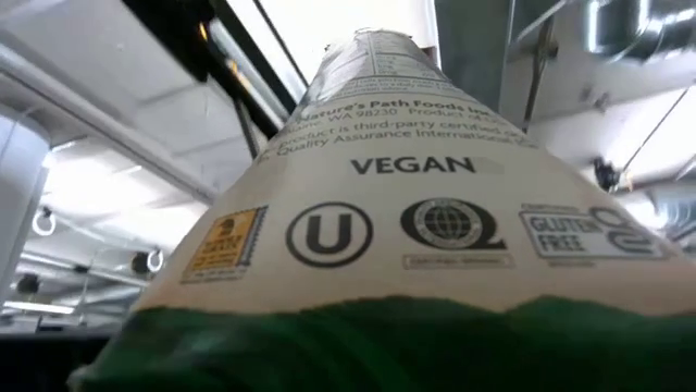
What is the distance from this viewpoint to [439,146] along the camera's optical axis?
66 mm

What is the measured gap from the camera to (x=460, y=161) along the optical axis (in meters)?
0.063

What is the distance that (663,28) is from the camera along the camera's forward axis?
1.665 metres

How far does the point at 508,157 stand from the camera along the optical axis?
65mm

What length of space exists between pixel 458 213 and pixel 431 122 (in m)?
0.027

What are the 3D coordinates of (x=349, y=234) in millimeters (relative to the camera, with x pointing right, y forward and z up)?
(1, 51, -5)

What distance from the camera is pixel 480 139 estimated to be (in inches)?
2.72

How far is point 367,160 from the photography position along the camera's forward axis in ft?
0.212

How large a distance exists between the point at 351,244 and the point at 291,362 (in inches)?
0.67

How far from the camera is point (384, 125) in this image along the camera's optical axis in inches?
2.87

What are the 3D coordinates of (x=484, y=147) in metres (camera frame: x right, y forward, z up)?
(0.027, 0.067, 0.010)

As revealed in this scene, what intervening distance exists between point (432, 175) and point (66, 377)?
0.179 feet

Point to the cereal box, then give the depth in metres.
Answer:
(381, 219), 0.052 metres

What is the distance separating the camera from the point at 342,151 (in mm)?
68

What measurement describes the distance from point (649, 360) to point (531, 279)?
0.055 ft
